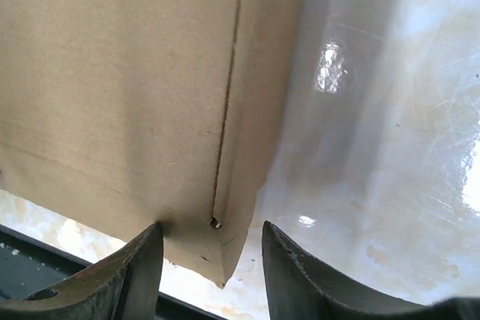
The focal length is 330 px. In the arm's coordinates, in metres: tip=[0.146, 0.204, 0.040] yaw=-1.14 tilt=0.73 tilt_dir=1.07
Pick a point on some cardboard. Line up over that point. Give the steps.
Cardboard: at (121, 101)
Going straight down, the gripper lands at: (213, 229)
Offset right in the picture ≈ -0.026 m
Offset up in the picture ≈ 0.057 m
Picture right, in the arm's axes = (cos(yaw), sin(yaw)) = (cos(-1.14), sin(-1.14)) = (0.418, -0.909)
Picture up, in the arm's axes = (-sin(yaw), cos(yaw)) = (0.909, 0.418)
Move = offset right × picture right + offset up × picture up = -0.026 × (0.418, -0.909) + 0.057 × (0.909, 0.418) = (0.041, 0.047) m
New position = tip + move = (0.146, 0.204) + (0.041, 0.047) = (0.187, 0.251) m
Distance to move = √(0.041² + 0.047²) = 0.062 m
Lined up already (within 0.02 m)? 0.062 ≥ 0.02, so no
